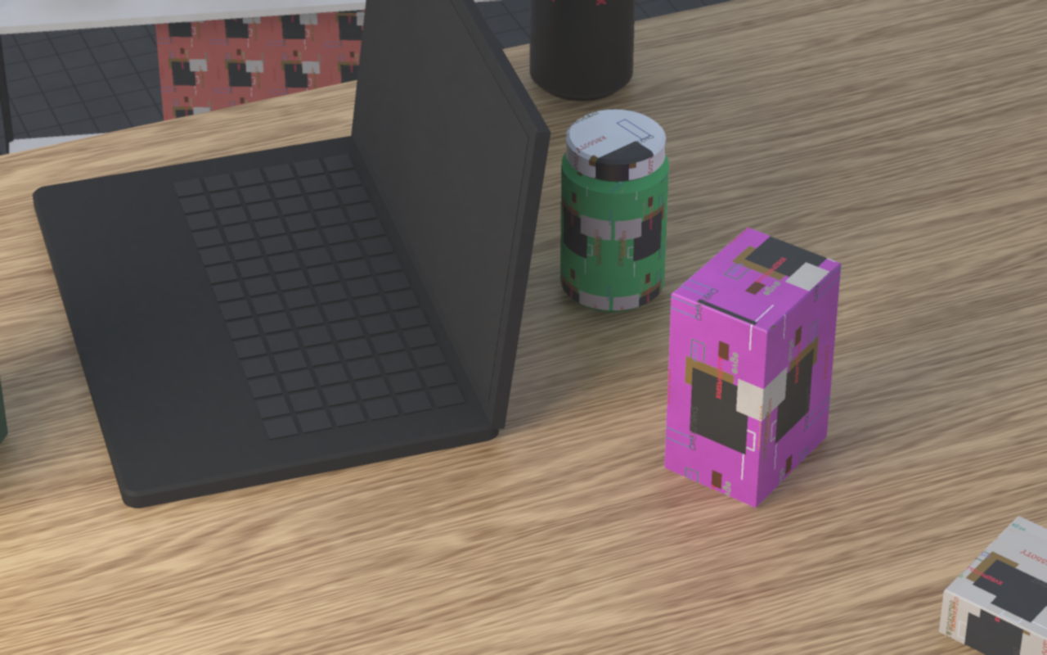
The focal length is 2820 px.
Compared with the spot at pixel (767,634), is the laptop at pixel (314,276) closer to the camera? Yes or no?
no
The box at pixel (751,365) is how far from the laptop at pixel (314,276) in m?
Roughly 0.32 m.
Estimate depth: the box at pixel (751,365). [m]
Around 1.46 m.
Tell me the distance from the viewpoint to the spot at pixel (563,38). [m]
I'd say 1.81 m.
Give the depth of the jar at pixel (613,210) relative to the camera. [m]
1.61 m from the camera.
